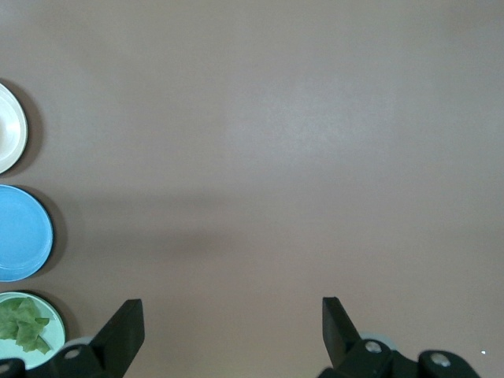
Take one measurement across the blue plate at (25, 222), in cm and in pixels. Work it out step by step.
Real size ≈ 17.3 cm
Edge pixels: (26, 192), (26, 276)
Size in the image = 276 - 192 = 84 px
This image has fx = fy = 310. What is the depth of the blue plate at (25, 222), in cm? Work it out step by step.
Distance = focal length × real size / size in the image = 310 × 17.3 / 84 = 63.8 cm
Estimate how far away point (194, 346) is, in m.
0.66
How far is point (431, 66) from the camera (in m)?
0.59
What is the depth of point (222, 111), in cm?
60.1
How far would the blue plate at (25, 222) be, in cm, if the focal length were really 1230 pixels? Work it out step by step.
Distance = focal length × real size / size in the image = 1230 × 17.3 / 84 = 253.3 cm
